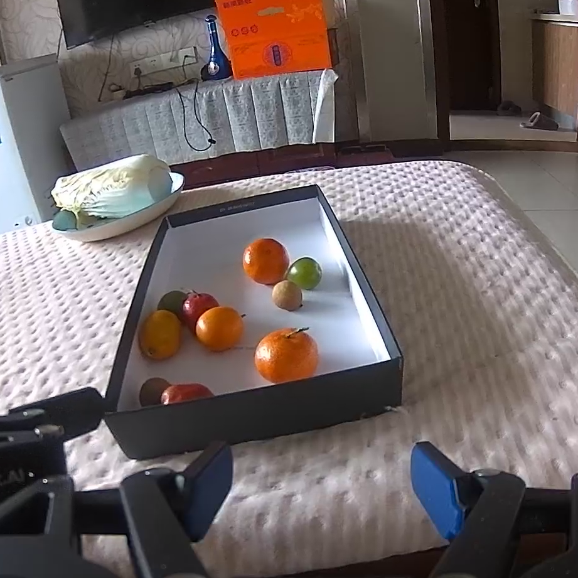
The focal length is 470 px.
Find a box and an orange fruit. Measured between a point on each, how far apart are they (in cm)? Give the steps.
Box: at (274, 26), depth ≈ 149.8 cm
Orange fruit: at (288, 352), depth ≈ 28.6 cm
Gap across the image ≈ 121.3 cm
Depth gap = 149.8 − 28.6 = 121.2 cm
Distance = √(gap across the image² + depth gap²) = √(121.3² + 121.2²) = 171.5 cm
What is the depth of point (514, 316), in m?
0.332
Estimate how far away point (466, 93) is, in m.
3.056
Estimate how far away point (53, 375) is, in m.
0.345
